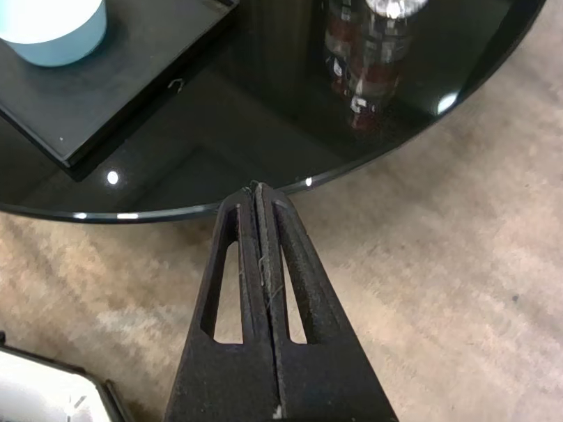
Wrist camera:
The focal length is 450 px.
pixel (105, 23) observed depth: 457 mm.
farther from lens, pixel (460, 402) or pixel (28, 87): Pixel (460, 402).
less depth (pixel (42, 111) vs pixel (472, 251)): Pixel (42, 111).
